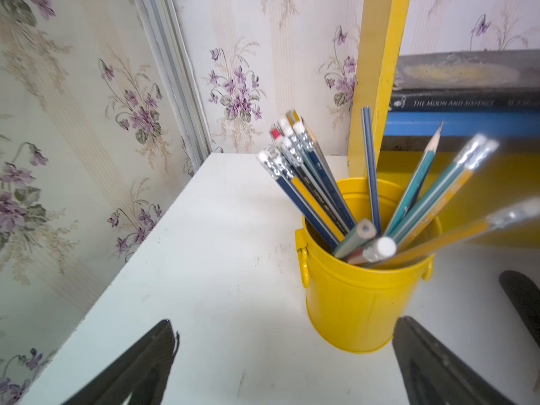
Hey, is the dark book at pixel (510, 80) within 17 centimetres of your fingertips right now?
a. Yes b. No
b

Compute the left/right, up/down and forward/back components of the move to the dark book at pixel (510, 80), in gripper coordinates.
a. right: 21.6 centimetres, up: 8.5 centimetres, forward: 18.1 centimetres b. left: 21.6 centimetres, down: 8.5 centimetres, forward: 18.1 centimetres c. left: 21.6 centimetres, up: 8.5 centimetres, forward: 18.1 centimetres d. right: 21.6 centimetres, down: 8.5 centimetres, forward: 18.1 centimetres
a

